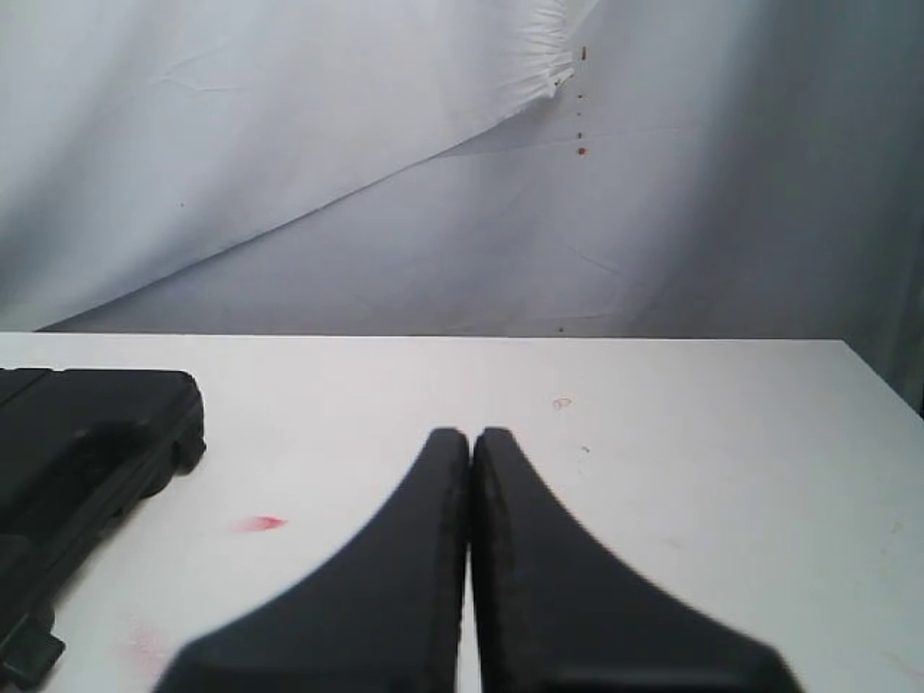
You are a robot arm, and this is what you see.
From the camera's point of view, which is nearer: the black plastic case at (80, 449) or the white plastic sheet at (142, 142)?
the black plastic case
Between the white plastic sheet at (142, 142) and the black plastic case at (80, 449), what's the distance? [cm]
about 58.4 cm
